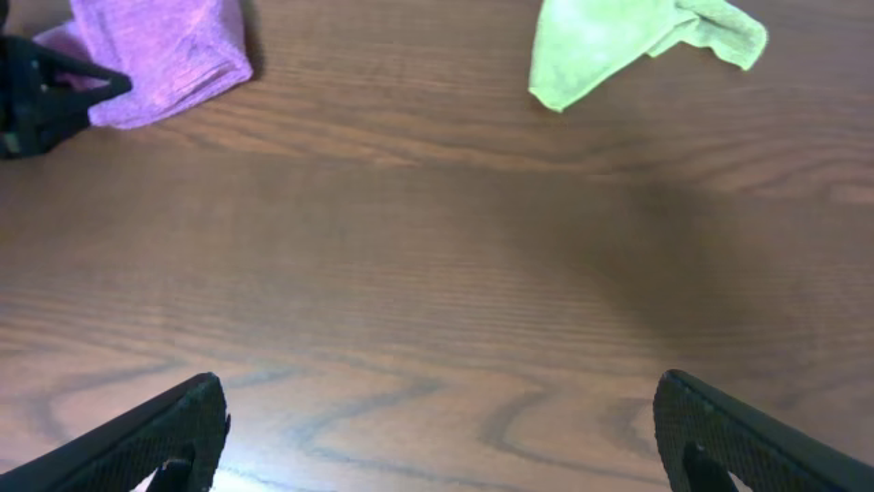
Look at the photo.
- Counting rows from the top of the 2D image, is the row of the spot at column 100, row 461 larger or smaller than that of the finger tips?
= larger
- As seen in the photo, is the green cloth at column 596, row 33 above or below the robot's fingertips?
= above
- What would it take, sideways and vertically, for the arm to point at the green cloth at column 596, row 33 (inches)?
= 5.9 right; 3.1 up
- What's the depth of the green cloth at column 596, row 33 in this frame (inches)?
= 16.3
